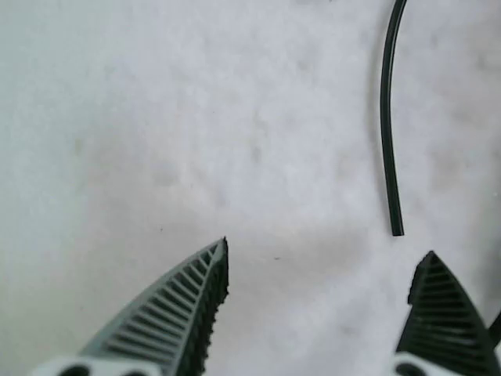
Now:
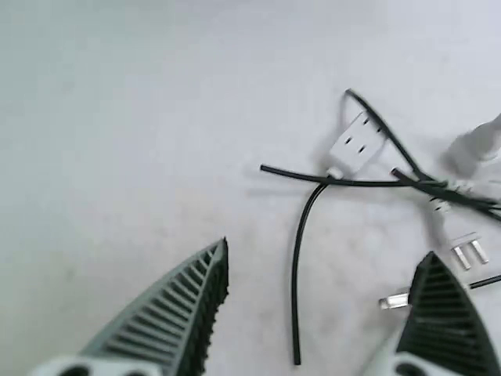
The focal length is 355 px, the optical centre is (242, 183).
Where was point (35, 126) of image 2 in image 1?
out of view
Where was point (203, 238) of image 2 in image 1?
[238, 76]
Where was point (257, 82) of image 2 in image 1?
out of view
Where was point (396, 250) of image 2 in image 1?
out of view
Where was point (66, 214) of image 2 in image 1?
[46, 66]
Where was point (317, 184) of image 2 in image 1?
out of view
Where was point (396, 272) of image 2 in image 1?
out of view
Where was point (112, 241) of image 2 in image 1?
[112, 96]
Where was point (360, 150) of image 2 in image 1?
out of view
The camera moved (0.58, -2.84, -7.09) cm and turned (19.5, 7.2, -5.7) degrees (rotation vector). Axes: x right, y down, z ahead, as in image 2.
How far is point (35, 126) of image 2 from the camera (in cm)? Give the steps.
Same point in image 1: out of view, so can't triangulate
Estimated depth ~ 27.2 cm
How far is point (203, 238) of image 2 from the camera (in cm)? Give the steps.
Same point in image 1: (238, 76)
Lens distortion: small
Without the rotation = (238, 76) rotated by (-19.5, -7.2, 5.7) degrees = (198, 197)
Disparity in y = 197 - 238 = -41 px
Pixels from centre = 197 - 183 = 14 px
Depth = (focal length * move down - pixels from centre * move ahead) / disparity = (355 * (-2.84) - 14 * (-7.09)) / (-41) = (-1008.2 - (-99.26)) / (-41) = -908.94 / (-41) = 22.2 cm
